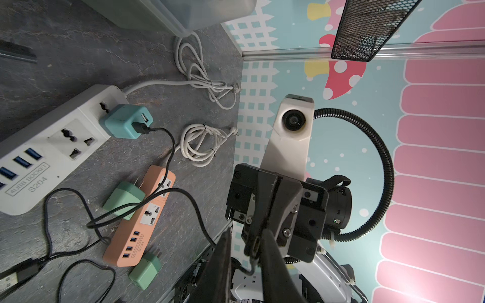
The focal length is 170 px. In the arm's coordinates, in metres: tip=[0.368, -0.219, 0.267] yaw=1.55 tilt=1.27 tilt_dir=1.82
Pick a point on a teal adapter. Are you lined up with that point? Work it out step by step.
Teal adapter: at (117, 122)
Going straight down, the gripper lands at: (7, 184)
Error right in the image ≈ 0.071 m
Error up in the image ≈ 0.054 m
Image right, in the arm's axes = (cos(yaw), sin(yaw)) = (cos(1.55), sin(1.55)) = (0.021, 1.000)
Image up, in the arm's axes = (-sin(yaw), cos(yaw)) = (-1.000, 0.021)
Move = error right · image right + error up · image up = 0.071 · (0.021, 1.000) + 0.054 · (-1.000, 0.021) = (-0.053, 0.072) m
Goal = tip + move = (0.368, -0.219) + (-0.053, 0.072) = (0.315, -0.147) m
Length of the move = √((-0.053)² + 0.072²) = 0.089 m
Lined up (within 0.02 m)? 0.089 ≥ 0.02, so no
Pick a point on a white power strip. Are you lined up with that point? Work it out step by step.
White power strip: at (49, 147)
Going straight down, the gripper lands at: (7, 184)
Error right in the image ≈ 0.022 m
Error up in the image ≈ 0.032 m
Image right, in the arm's axes = (cos(yaw), sin(yaw)) = (cos(1.55), sin(1.55)) = (0.021, 1.000)
Image up, in the arm's axes = (-sin(yaw), cos(yaw)) = (-1.000, 0.021)
Move = error right · image right + error up · image up = 0.022 · (0.021, 1.000) + 0.032 · (-1.000, 0.021) = (-0.032, 0.023) m
Goal = tip + move = (0.368, -0.219) + (-0.032, 0.023) = (0.336, -0.196) m
Length of the move = √((-0.032)² + 0.023²) = 0.039 m
Lined up (within 0.02 m)? 0.039 ≥ 0.02, so no
